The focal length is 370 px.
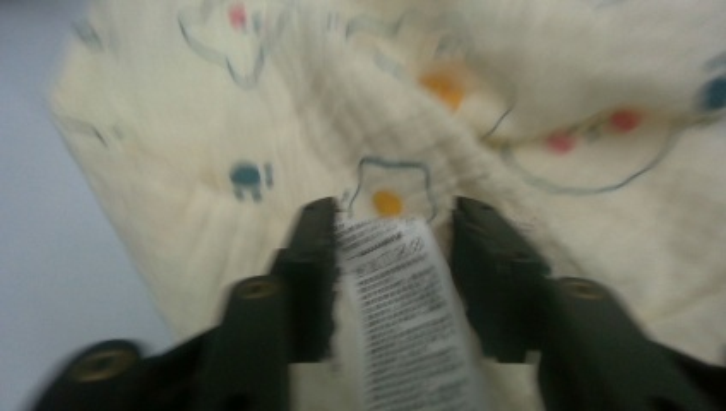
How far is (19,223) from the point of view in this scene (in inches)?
5.37

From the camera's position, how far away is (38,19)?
0.577ft

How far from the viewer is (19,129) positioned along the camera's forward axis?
0.502 feet

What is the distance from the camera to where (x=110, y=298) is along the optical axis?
12.9 centimetres

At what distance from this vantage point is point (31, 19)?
17.6 centimetres

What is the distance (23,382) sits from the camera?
0.115 m

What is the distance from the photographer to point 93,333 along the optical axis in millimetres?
124

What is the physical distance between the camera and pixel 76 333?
0.406 ft

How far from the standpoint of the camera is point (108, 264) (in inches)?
5.27
